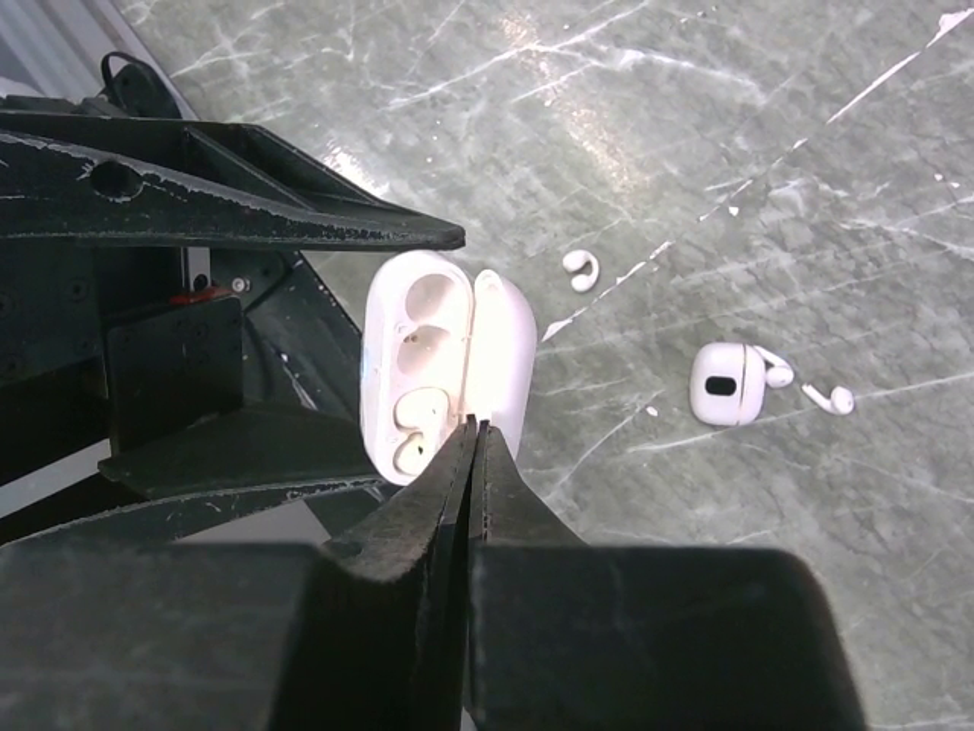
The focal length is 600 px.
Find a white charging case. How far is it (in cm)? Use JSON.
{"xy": [728, 372], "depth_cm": 37.9}
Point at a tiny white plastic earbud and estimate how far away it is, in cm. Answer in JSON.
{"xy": [779, 376], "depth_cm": 38.5}
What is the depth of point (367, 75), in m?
0.42
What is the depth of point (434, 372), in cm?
16.3
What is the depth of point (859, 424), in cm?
39.0
